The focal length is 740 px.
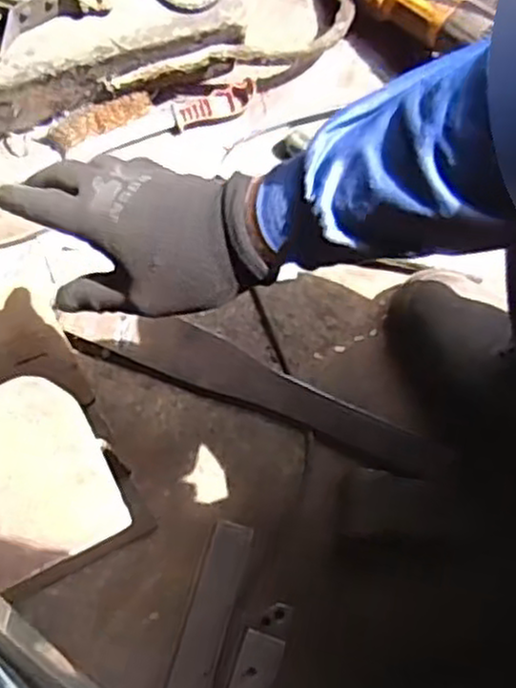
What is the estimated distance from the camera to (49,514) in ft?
1.53

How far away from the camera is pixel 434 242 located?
393 mm

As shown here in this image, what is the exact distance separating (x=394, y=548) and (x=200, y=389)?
24.0cm

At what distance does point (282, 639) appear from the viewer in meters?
0.68

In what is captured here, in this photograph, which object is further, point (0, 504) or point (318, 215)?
point (0, 504)

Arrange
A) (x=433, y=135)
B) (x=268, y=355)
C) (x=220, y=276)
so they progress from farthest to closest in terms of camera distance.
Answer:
(x=268, y=355), (x=220, y=276), (x=433, y=135)

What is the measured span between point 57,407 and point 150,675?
33.6cm

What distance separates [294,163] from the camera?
1.385ft

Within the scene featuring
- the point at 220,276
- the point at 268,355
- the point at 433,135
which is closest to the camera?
the point at 433,135

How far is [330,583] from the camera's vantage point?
0.71 metres

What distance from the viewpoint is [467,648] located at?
0.67m

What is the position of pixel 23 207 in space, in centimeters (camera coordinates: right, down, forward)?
(-15.4, -9.0, 47.8)

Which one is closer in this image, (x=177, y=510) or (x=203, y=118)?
(x=177, y=510)

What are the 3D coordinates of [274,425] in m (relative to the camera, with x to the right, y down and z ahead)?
(0.015, 0.083, 0.756)

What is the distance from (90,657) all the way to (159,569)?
105 millimetres

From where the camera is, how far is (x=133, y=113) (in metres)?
0.82

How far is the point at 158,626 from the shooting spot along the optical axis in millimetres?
690

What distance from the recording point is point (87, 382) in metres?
0.72

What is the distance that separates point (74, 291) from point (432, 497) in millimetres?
409

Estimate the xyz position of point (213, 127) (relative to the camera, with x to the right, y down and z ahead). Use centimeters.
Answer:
(-5.2, -24.2, 83.9)

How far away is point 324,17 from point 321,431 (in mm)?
498

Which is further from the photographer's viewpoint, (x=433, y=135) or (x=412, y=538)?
(x=412, y=538)

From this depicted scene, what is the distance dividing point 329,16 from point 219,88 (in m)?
0.17
